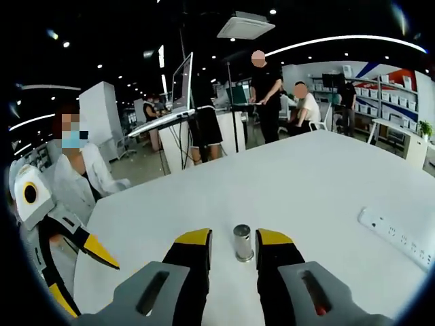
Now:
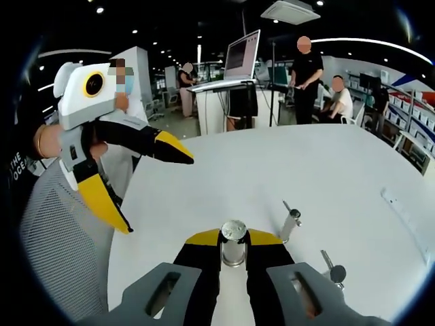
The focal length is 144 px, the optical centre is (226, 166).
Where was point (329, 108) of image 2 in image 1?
[296, 116]
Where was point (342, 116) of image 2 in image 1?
[310, 122]
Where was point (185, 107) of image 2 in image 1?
[153, 141]
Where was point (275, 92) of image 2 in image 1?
[237, 113]
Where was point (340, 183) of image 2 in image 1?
[291, 223]
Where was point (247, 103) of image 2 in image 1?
[198, 134]
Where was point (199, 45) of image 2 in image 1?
[163, 75]
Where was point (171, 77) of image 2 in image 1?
[140, 110]
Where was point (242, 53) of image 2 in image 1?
[181, 81]
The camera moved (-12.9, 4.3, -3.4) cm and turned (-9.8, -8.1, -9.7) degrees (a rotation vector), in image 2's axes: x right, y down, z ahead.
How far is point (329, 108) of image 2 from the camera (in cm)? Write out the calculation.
In image 1: (296, 116)
Lens distortion: too large to triangulate
Depth by eye ≈ 182.8 cm
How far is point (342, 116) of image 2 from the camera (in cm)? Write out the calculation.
In image 1: (310, 122)
Lens distortion: too large to triangulate
Depth by eye ≈ 155.8 cm
